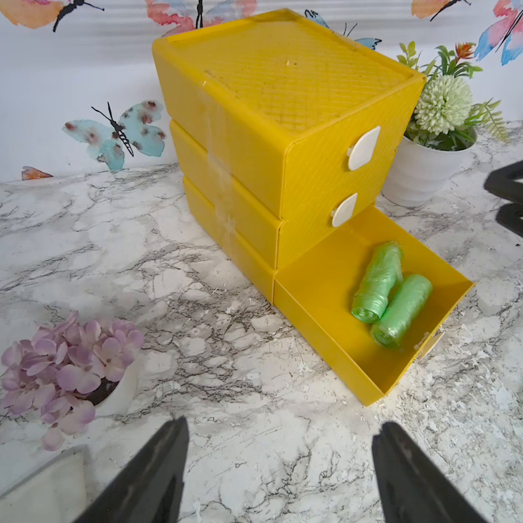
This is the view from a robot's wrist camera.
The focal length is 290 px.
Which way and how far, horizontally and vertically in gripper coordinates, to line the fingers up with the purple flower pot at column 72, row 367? The sideways and vertical offset from the gripper's axis to the purple flower pot at column 72, row 367 is 16.0 cm to the left and 8.1 cm down.
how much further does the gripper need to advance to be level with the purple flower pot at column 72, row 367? 10.8 cm forward.
